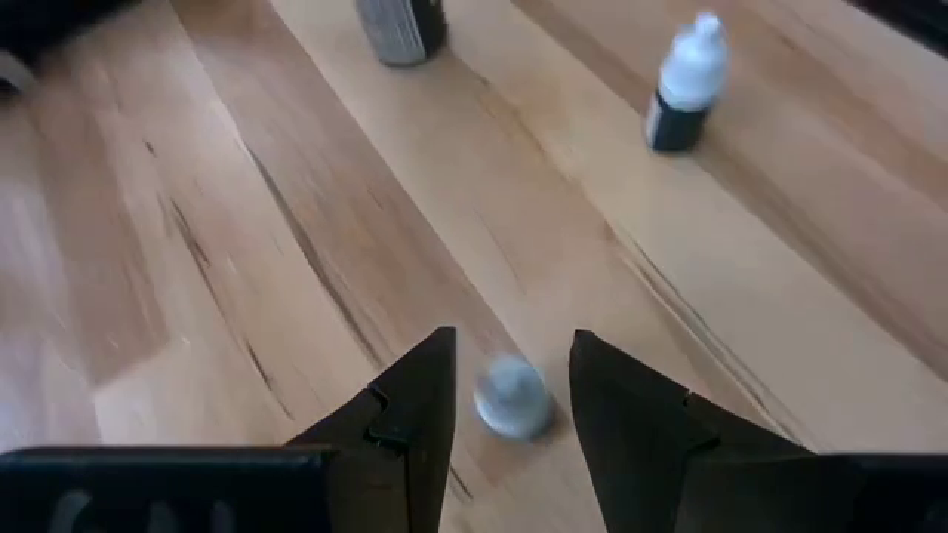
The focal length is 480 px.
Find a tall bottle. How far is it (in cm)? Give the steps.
Position in the image: (692, 76)
Edge pixels: (660, 71), (716, 97)
Apparent size = sqrt((716 - 660)^2 + (97 - 71)^2) = 62 px
Real size ≈ 1.8 cm
Depth = focal length * real size / apparent size = 480 * 1.8 / 62 = 13.9 cm
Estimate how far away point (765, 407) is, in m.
0.13
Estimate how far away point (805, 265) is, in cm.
14.9
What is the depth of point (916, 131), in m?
0.16
